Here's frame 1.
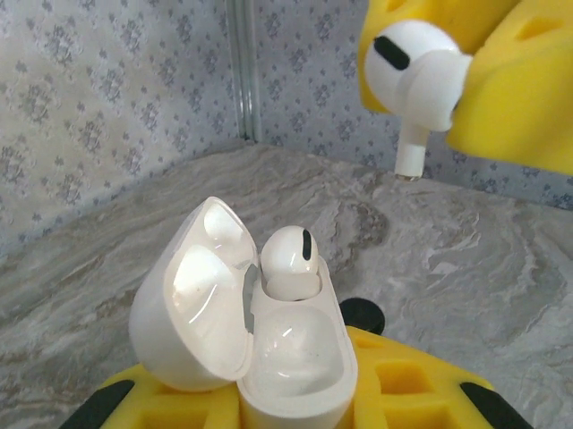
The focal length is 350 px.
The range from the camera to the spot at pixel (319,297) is 3 in.
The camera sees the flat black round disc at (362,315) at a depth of 14 in.
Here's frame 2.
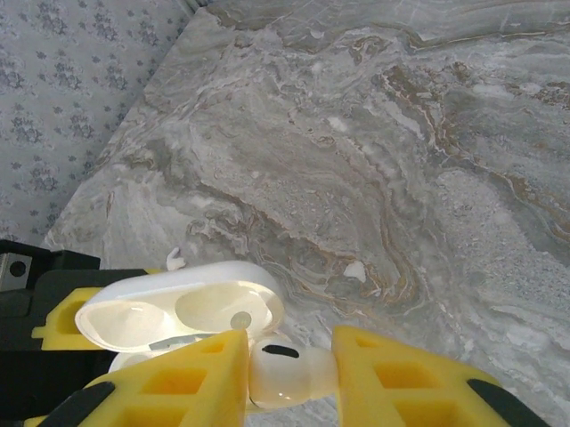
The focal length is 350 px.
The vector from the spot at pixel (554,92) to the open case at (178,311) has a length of 14 in.
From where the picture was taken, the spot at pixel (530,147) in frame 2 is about 12 in away.
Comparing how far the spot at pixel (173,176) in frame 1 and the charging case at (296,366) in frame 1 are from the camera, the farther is the spot at pixel (173,176) in frame 1.
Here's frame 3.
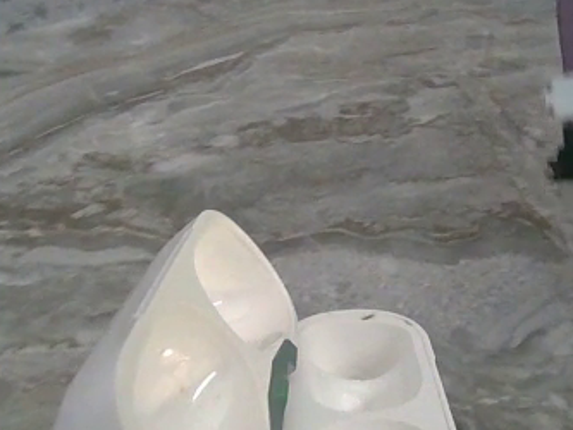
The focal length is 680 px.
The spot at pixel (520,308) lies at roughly 13 in from the camera.
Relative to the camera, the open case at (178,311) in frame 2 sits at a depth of 4 in.
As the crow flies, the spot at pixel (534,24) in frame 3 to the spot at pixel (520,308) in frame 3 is 13 in.
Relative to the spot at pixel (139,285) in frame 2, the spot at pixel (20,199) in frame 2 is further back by 19 in.
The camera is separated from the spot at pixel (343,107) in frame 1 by 28 in.
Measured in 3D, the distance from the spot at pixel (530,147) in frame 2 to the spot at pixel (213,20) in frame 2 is 23 in.
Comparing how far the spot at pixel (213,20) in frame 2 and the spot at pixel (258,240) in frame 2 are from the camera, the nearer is the spot at pixel (258,240) in frame 2.
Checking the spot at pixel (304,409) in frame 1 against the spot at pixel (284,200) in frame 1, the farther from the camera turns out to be the spot at pixel (284,200) in frame 1.
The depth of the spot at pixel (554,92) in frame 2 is 12 in.
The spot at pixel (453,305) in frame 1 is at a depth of 15 in.
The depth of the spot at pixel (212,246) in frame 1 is 3 in.
